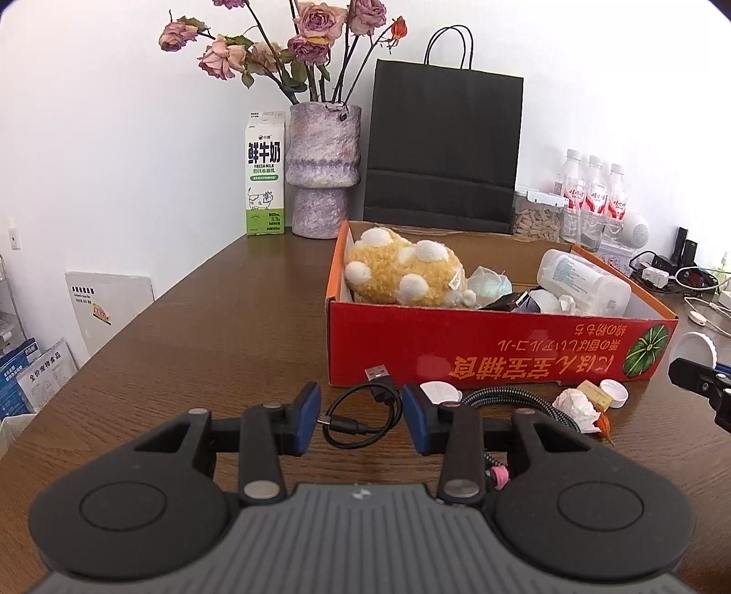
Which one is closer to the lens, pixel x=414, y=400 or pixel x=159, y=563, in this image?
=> Pixel x=159, y=563 is closer.
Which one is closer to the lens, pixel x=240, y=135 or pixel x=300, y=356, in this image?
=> Pixel x=300, y=356 is closer.
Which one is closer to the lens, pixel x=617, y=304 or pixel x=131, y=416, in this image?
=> Pixel x=131, y=416 is closer.
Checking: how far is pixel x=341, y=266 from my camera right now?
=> The depth is 27 cm.
